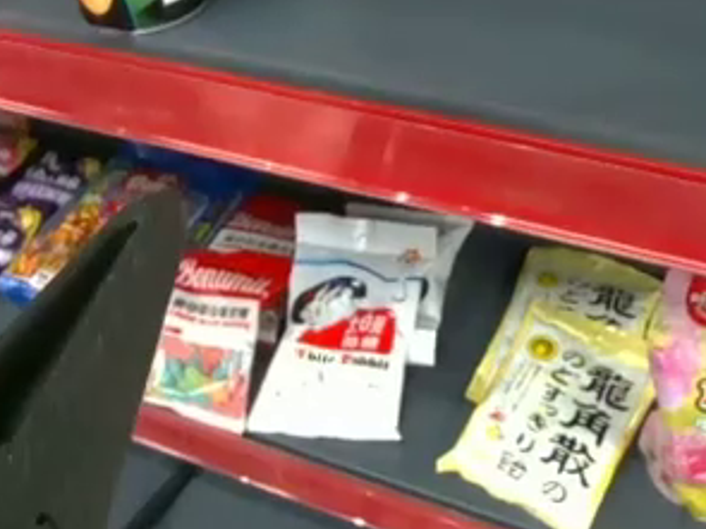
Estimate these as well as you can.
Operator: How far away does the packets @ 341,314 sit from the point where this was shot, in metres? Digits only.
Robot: 0.730
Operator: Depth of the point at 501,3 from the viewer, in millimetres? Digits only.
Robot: 371
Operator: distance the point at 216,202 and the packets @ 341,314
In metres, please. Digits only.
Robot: 0.234
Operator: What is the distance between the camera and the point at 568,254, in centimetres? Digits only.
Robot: 77.7
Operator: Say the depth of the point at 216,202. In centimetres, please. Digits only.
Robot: 88.1
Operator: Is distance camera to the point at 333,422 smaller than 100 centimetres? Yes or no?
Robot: Yes
